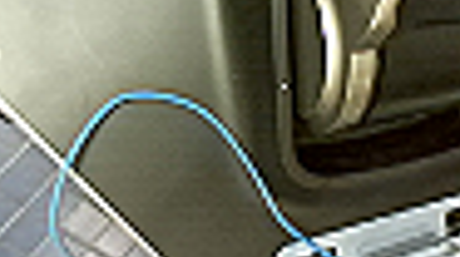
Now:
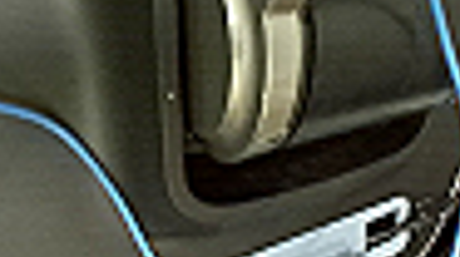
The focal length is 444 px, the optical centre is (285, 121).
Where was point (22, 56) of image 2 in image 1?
[184, 64]
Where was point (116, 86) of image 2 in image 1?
[244, 83]
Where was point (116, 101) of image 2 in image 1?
[244, 94]
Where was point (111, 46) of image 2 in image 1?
[241, 54]
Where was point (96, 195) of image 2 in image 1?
[230, 164]
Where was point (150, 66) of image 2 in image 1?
[269, 65]
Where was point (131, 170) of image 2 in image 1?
[254, 146]
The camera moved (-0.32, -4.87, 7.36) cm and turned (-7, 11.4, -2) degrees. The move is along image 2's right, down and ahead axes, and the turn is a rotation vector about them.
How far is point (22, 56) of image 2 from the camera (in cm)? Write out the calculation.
In image 1: (184, 64)
Lens distortion: small
With the camera's turn undone = (184, 64) rotated by (7, -11.4, 2) degrees = (85, -4)
Disparity in x = 85 - 22 = 63 px
Pixels from centre = 85 - 285 = -200 px
Depth = (focal length × move right - pixels from centre × move ahead) / disparity = (444 × (-0.32) - (-200) × 7.36) / 63 = (-142.08 - (-1472)) / 63 = 1329.92 / 63 = 21.1 cm
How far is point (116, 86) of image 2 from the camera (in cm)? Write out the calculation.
In image 1: (244, 83)
Lens distortion: small
With the camera's turn undone = (244, 83) rotated by (7, -11.4, 2) degrees = (153, 22)
Disparity in y = 22 - 86 = -64 px
Pixels from centre = 22 - 121 = -99 px
Depth = (focal length × move down - pixels from centre × move ahead) / disparity = (444 × (-4.87) - (-99) × 7.36) / (-64) = (-2162.28 - (-728.64)) / (-64) = -1433.64 / (-64) = 22.4 cm
